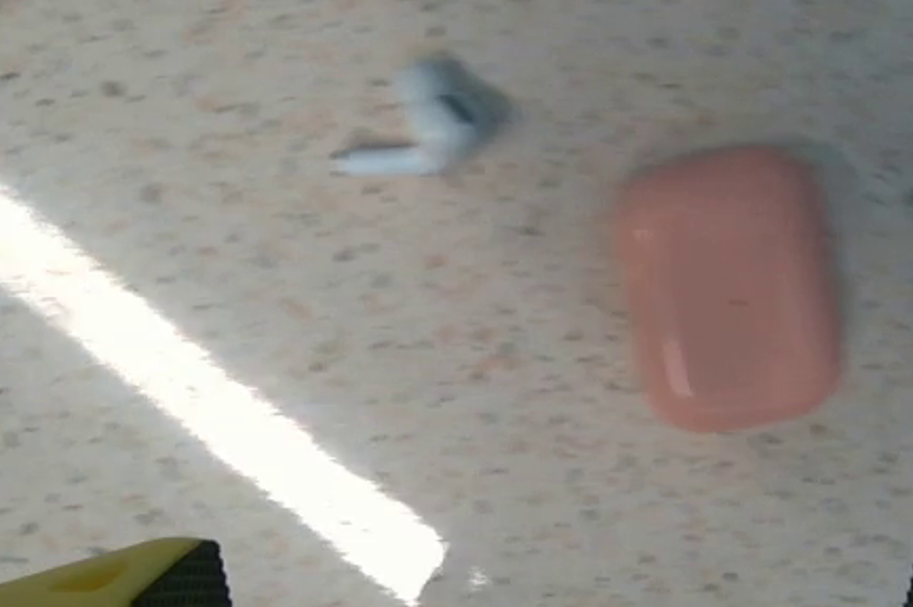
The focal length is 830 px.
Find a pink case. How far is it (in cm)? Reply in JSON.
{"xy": [726, 287], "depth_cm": 16.9}
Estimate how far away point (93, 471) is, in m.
0.20
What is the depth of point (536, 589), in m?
0.20
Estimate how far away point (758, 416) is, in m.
0.17
